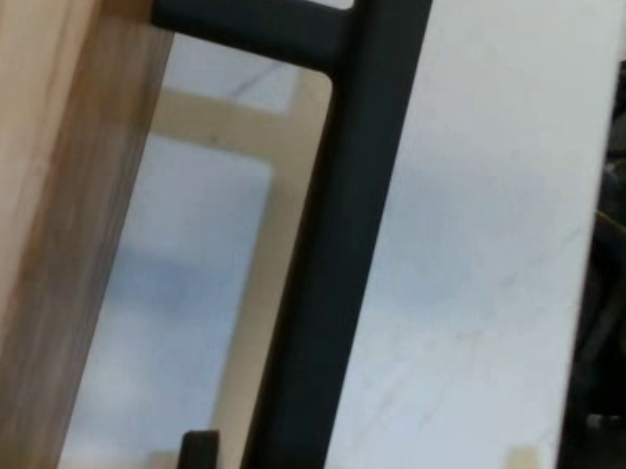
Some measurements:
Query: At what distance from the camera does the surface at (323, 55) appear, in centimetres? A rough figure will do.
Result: 19
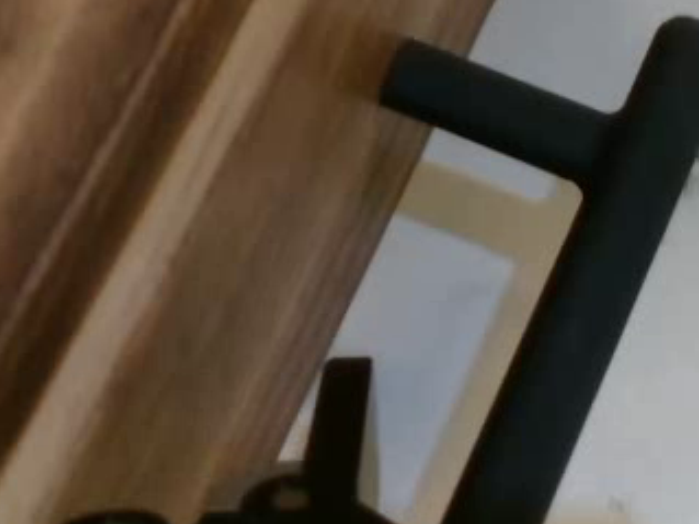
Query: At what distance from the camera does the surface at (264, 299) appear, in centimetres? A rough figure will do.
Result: 23
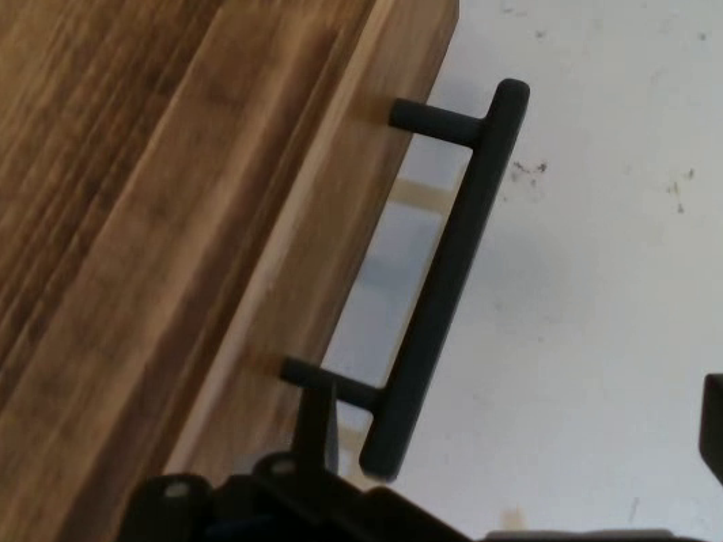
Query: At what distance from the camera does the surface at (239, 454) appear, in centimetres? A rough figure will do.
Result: 30
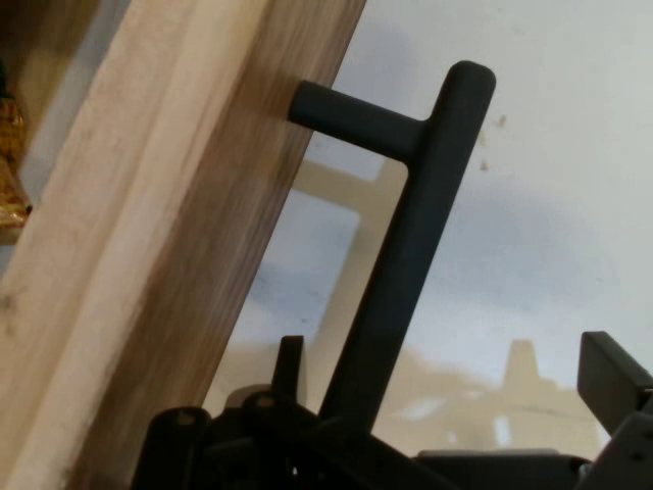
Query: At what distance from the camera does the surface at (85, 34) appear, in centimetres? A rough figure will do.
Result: 27
